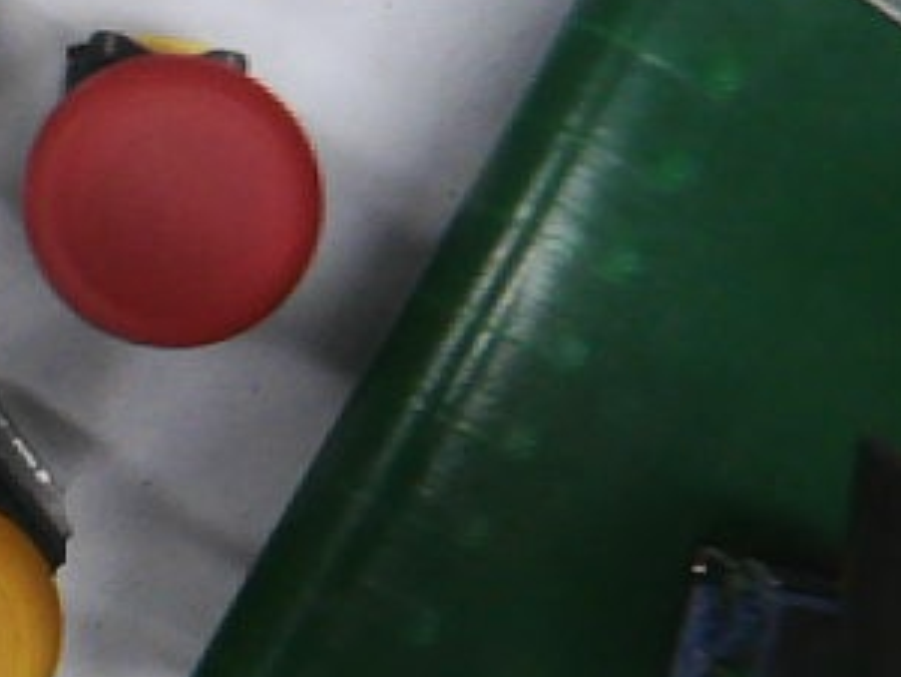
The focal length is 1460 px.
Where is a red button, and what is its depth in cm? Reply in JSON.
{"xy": [175, 202], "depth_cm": 18.8}
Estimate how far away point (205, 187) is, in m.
0.189
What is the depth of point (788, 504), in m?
0.220
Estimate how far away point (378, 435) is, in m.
0.206
